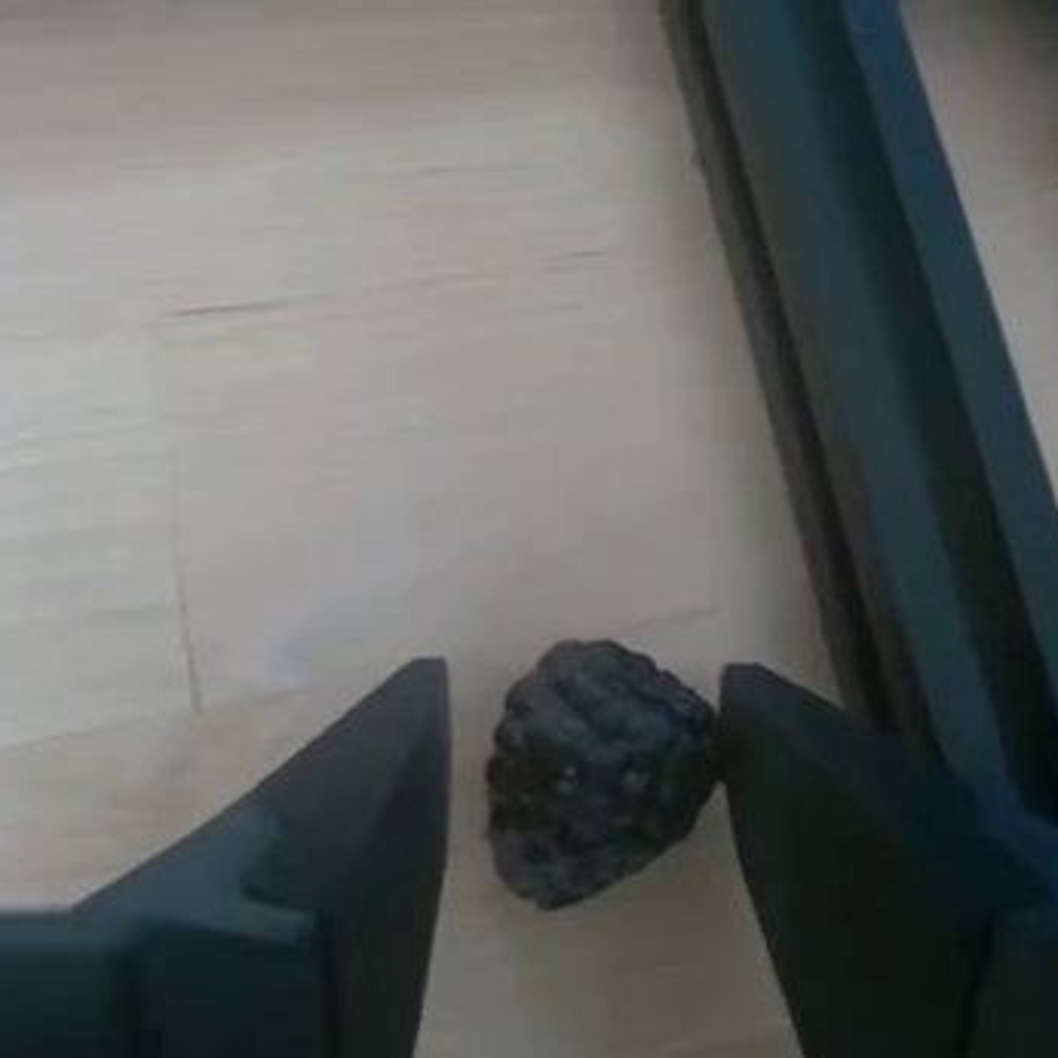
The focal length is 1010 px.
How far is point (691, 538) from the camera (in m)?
0.116
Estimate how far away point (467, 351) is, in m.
0.120
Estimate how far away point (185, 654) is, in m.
0.112
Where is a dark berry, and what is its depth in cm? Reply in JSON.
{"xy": [599, 771], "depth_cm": 10.0}
